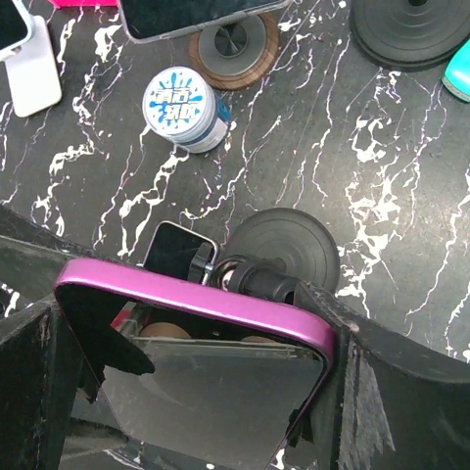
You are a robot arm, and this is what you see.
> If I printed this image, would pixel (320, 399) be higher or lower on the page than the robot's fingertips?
lower
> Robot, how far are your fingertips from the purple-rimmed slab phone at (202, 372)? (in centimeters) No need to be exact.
4cm
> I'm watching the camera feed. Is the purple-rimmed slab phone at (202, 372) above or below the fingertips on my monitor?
below
